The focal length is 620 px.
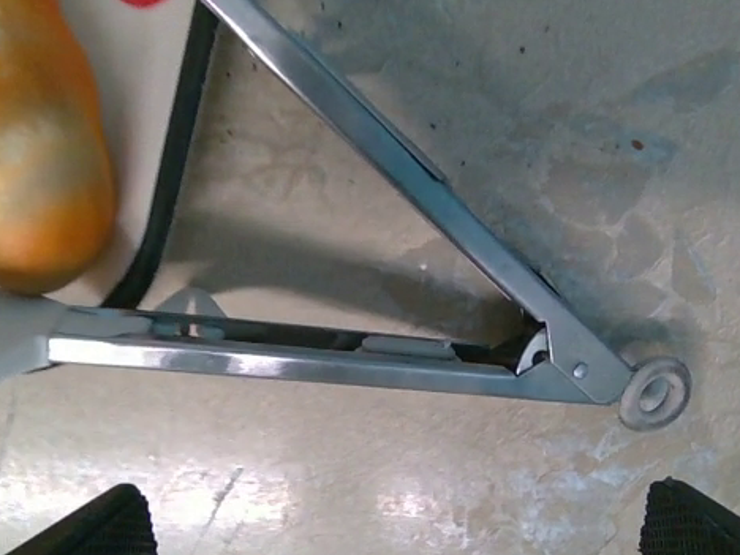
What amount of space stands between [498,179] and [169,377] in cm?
10.9

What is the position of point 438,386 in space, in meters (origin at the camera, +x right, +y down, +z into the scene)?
(0.017, 0.028, 0.155)

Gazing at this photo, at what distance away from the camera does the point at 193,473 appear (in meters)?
0.18

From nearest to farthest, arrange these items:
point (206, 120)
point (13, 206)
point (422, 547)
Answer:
point (13, 206)
point (206, 120)
point (422, 547)

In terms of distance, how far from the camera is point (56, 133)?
0.461 ft

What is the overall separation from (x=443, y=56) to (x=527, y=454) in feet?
0.39

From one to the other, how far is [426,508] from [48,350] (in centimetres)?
11.7

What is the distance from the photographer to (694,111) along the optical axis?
0.570ft

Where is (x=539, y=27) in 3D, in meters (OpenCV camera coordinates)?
(0.046, -0.067, 0.168)

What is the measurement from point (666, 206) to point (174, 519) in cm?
17.3

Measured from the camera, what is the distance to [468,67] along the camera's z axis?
16.9 cm

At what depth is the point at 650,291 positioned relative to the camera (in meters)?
0.18

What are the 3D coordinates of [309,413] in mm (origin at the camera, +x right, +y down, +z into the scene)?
(-18, 40, 182)

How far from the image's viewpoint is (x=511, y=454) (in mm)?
187

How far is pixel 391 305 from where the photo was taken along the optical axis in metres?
0.18

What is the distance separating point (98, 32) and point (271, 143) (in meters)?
0.05

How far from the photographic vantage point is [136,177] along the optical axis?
0.16 m

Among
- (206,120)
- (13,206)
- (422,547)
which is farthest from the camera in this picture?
(422,547)

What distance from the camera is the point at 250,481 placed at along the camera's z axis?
7.28 inches

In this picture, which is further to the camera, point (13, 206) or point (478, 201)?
point (478, 201)

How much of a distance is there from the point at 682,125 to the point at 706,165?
1.4 cm
